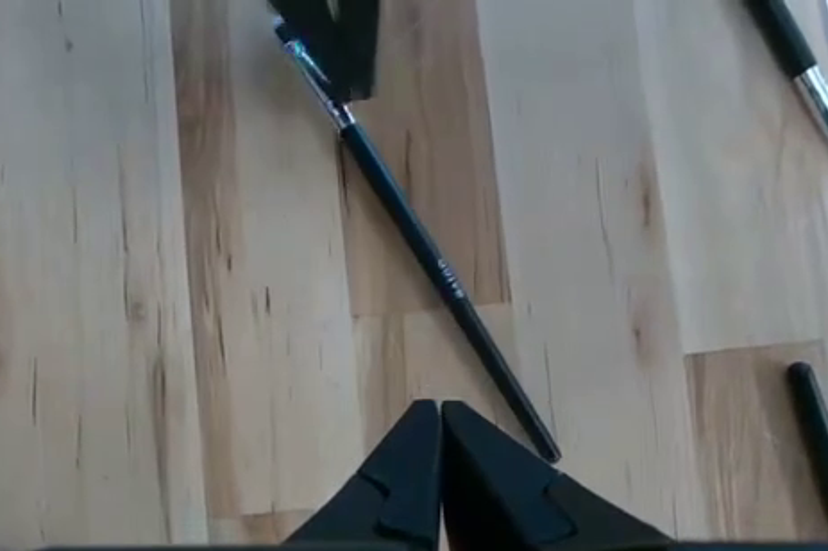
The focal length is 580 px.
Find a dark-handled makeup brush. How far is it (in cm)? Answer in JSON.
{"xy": [414, 238], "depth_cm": 15.8}
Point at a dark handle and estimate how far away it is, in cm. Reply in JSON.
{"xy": [787, 47], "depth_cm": 15.7}
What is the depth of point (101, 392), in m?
0.158
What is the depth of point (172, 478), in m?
0.155
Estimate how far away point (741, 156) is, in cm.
15.8
